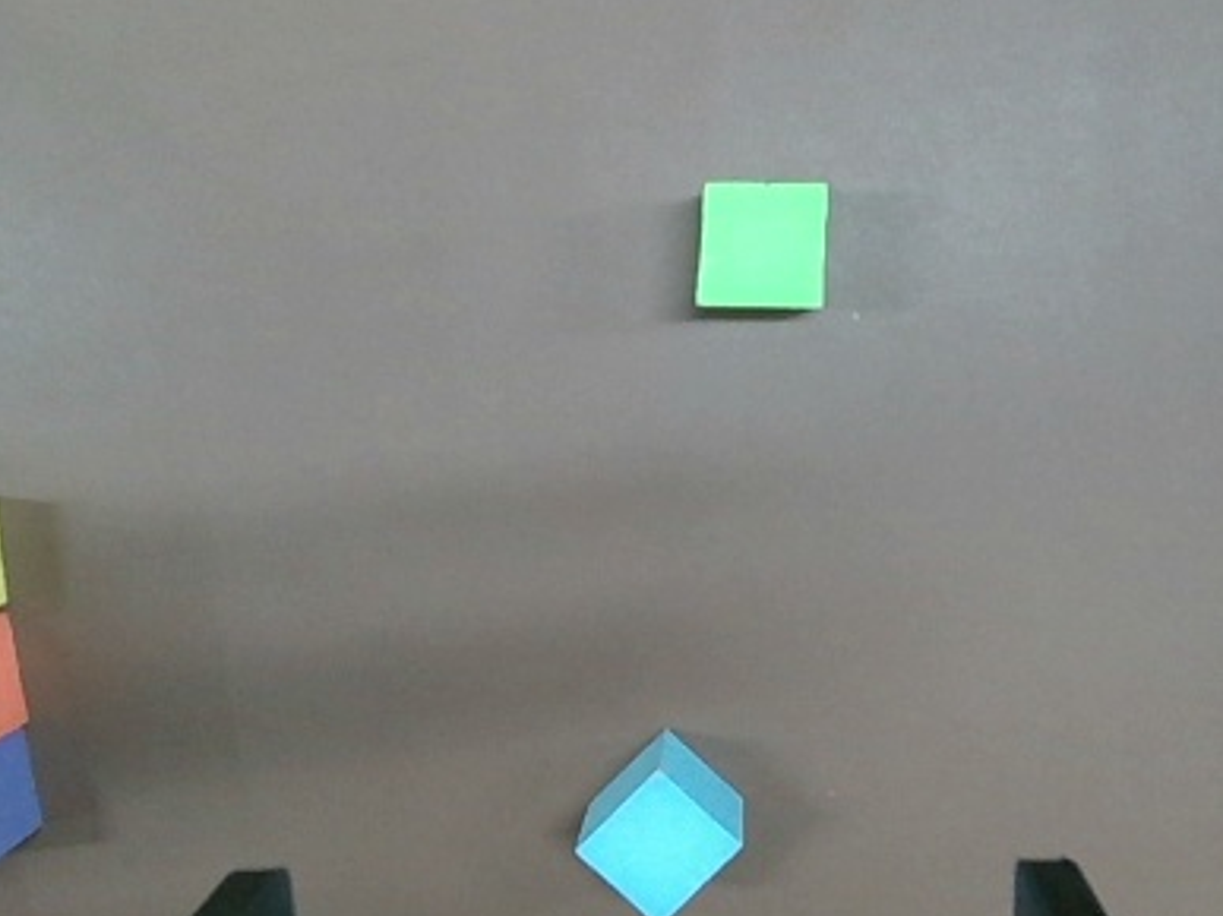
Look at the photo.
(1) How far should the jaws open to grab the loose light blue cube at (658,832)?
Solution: 75 mm
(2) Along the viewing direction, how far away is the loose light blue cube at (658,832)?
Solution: 606 mm
